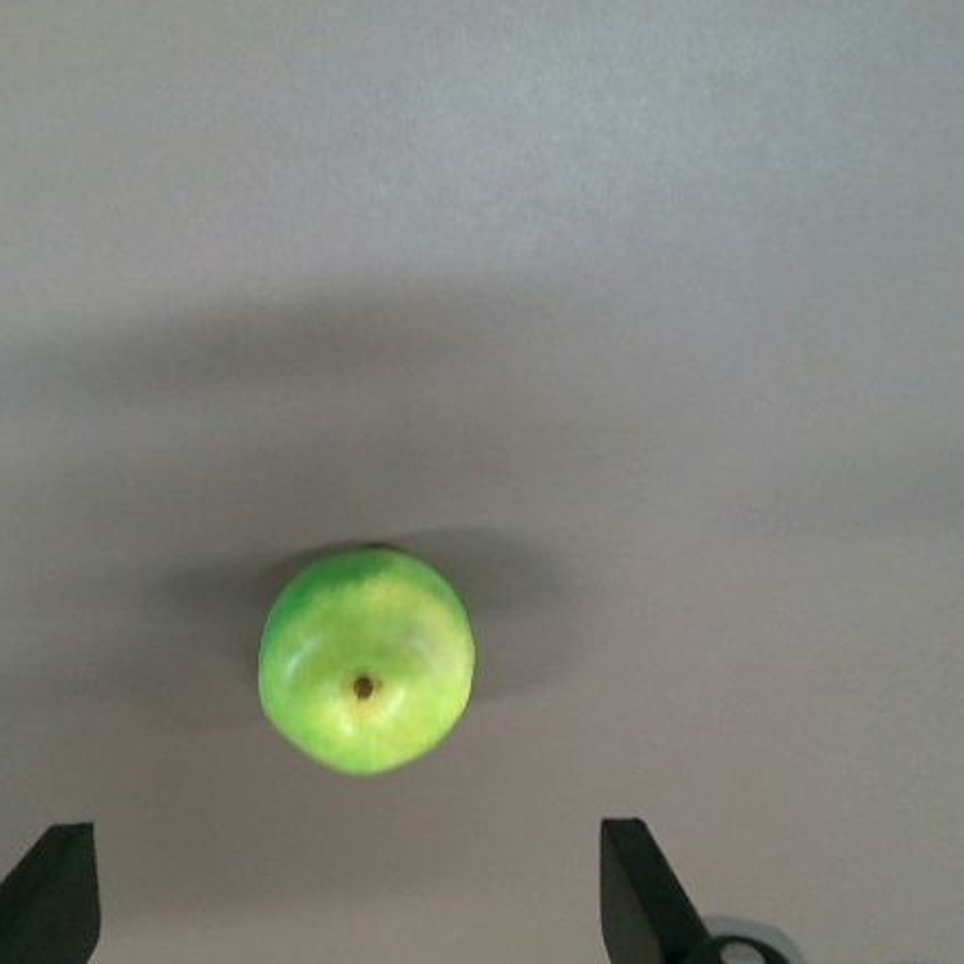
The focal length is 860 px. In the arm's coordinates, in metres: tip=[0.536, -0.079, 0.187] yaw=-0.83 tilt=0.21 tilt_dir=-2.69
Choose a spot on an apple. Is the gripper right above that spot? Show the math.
Apple: pixel (368, 637)
Going straight down, the gripper lands at: (401, 525)
Error right in the picture ≈ -0.009 m
Error up in the picture ≈ -0.022 m
Picture right, in the arm's axes = (cos(yaw), sin(yaw)) = (cos(-0.83), sin(-0.83)) = (0.675, -0.738)
Picture up, in the arm's axes = (-sin(yaw), cos(yaw)) = (0.738, 0.675)
Move = error right × picture right + error up × picture up = -0.009 × (0.675, -0.738) + (-0.022) × (0.738, 0.675) = (-0.022, -0.008) m
New position = tip + move = (0.536, -0.079) + (-0.022, -0.008) = (0.514, -0.087) m
Length of the move = √((-0.022)² + (-0.008)²) = 0.023 m
Lined up (within 0.02 m)? 0.023 ≥ 0.02, so no
